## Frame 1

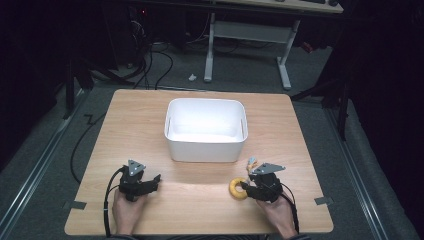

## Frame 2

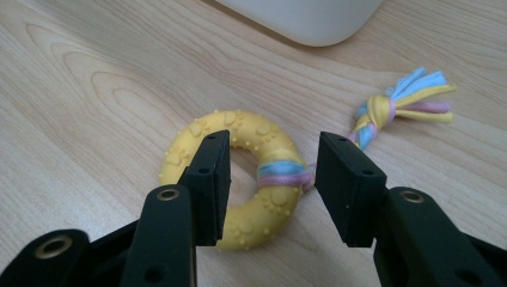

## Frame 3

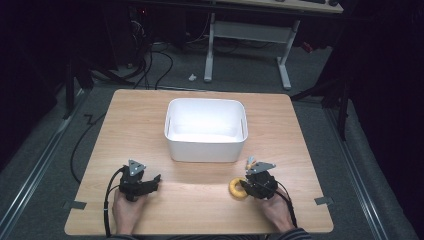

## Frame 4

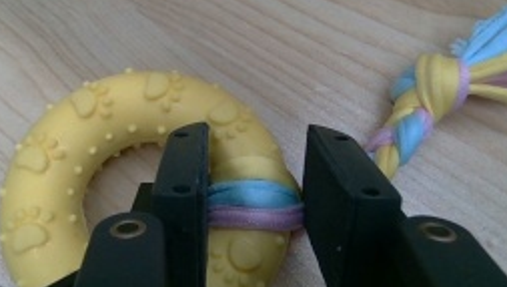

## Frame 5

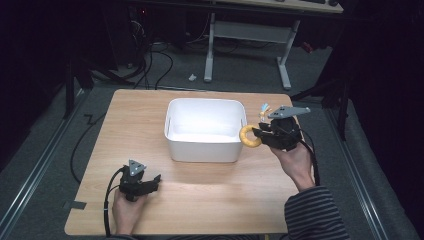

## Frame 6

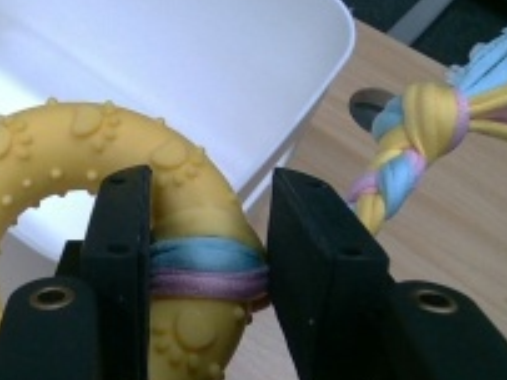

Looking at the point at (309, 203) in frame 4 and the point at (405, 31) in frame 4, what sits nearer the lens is the point at (309, 203) in frame 4.
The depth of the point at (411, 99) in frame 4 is 13 centimetres.
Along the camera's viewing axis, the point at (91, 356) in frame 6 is 6 centimetres out.
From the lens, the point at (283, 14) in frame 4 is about 14 centimetres away.
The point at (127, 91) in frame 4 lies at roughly 9 centimetres from the camera.
